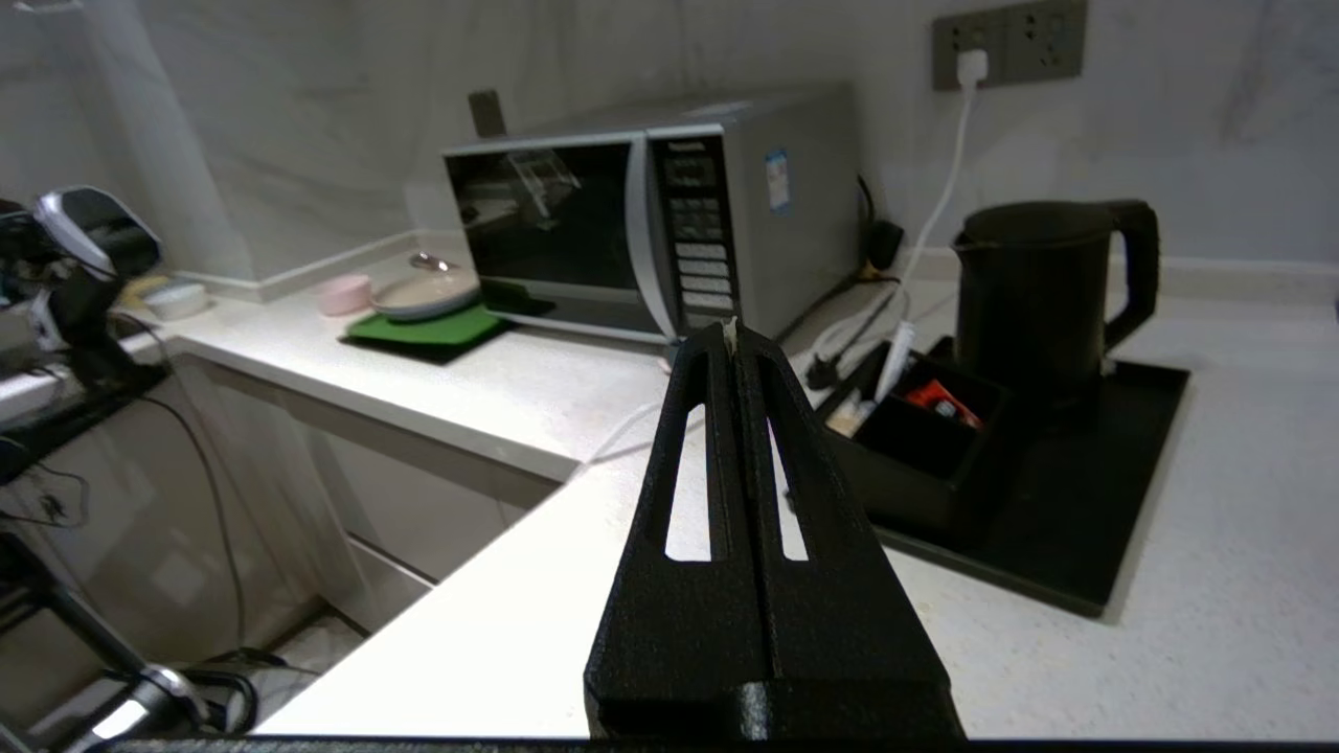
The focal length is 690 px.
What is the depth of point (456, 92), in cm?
137.8
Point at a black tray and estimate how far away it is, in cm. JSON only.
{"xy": [1048, 552], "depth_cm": 48.9}
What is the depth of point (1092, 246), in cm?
55.5
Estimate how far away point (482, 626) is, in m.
0.52
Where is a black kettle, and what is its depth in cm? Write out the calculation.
Location: (1034, 338)
Edge pixels: (1056, 202), (1056, 406)
Apparent span = 406 - 202 = 204 px
Physical span ≈ 17.9 cm
Depth = focal length * physical span / apparent span = 690 * 17.9 / 204 = 60.5 cm
